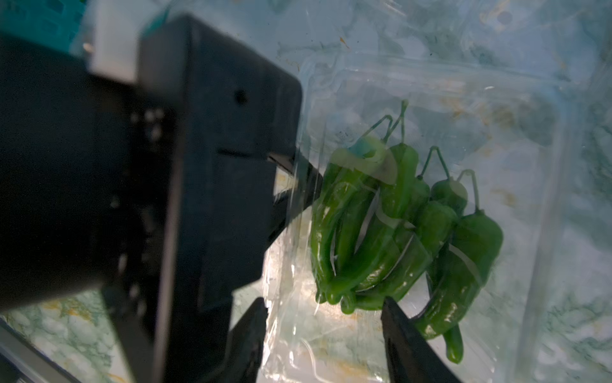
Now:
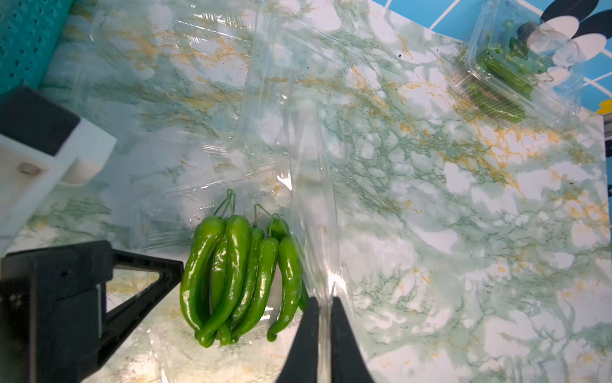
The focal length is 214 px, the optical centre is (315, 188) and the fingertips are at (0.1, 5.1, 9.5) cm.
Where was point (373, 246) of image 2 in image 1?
[578, 253]
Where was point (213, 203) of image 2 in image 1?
[368, 111]
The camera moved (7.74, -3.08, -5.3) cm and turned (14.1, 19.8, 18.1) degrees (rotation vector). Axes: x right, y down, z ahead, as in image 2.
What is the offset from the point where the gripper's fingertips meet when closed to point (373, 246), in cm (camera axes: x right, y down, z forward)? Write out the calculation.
Match in image 1: (578, 253)
Lens distortion: small
Corrected for the turn = (578, 253) rotated by (-14.1, -19.8, -18.1) degrees = (464, 229)
Shift in x = 464 − 373 = 91 px
Pixels from centre = 464 − 315 = 149 px
Depth = (focal length × move right − pixels from centre × move ahead) ÷ shift = (214 × 7.74 − 149 × (-5.3)) ÷ 91 = (1656.36 − (-789.7)) ÷ 91 = 2446.06 ÷ 91 = 26.9 cm
Right of the camera ≈ 7.3 cm
Down from the camera ≈ 6.9 cm
From the fingertips = (right, down, depth) − fingertips = (7.3, 6.9, 26.9) − (0.1, 5.1, 9.5) = (7.2, 1.8, 17.4) cm
Would the fingertips close on that exact spot? no
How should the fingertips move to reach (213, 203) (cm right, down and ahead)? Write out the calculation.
Match in image 1: (368, 111)
Lens distortion: small
Corrected for the turn = (368, 111) rotated by (-14.1, -19.8, -18.1) degrees = (276, 166)
Shift in x = 276 − 213 = 63 px
Pixels from centre = 276 − 315 = -39 px
Depth = (focal length × move right − pixels from centre × move ahead) ÷ shift = (214 × 7.74 − (-39) × (-5.3)) ÷ 63 = (1656.36 − 206.7) ÷ 63 = 1449.66 ÷ 63 = 23.0 cm
Right of the camera = (x − centre x) × depth ÷ focal length = (213 − 315) × 23.0 ÷ 214 = -11.0 cm
Down from the camera = (y − centre y) × depth ÷ focal length = (203 − 188) × 23.0 ÷ 214 = 1.6 cm
From the fingertips = (right, down, depth) − fingertips = (-11.0, 1.6, 23.0) − (0.1, 5.1, 9.5) = (-11.1, -3.5, 13.5) cm
Would the fingertips close on that exact spot? no
